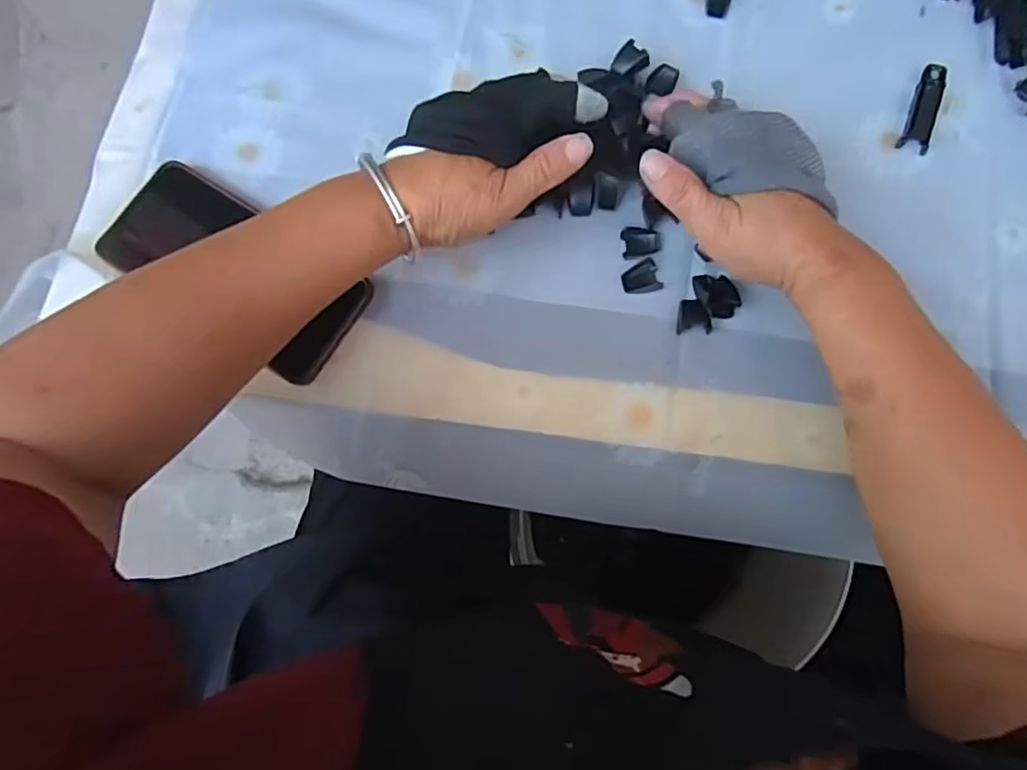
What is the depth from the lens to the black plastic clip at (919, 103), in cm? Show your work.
Opposite edges: (939, 64), (911, 146)
True size across the view ≈ 5.7 cm
Size in the image = √((939 − 911)² + (146 − 64)²) = 87 px
Focal length ≈ 640 px
Depth = focal length × true size ÷ size in the image = 640 × 5.7 ÷ 87 = 41.9 cm
